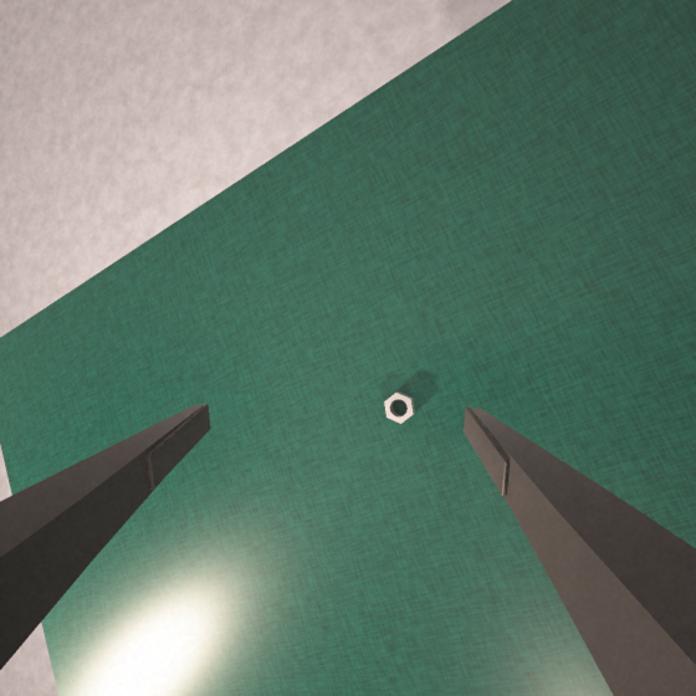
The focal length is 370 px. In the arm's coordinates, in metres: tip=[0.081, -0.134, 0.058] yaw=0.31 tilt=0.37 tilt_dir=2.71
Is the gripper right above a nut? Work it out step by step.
Nut: at (393, 413)
Where the gripper would land: (405, 388)
Error right in the picture ~ -0.008 m
Error up in the picture ~ -0.017 m
Picture right, in the arm's axes = (cos(yaw), sin(yaw)) = (cos(0.31), sin(0.31)) = (0.952, 0.305)
Picture up, in the arm's axes = (-sin(yaw), cos(yaw)) = (-0.305, 0.952)
Move = error right * picture right + error up * picture up = -0.008 * (0.952, 0.305) + (-0.017) * (-0.305, 0.952) = (-0.002, -0.019) m
New position = tip + move = (0.081, -0.134) + (-0.002, -0.019) = (0.079, -0.153) m
Length of the move = sqrt((-0.002)**2 + (-0.019)**2) = 0.019 m
Lined up (within 0.02 m)? 0.019 < 0.02, so yes
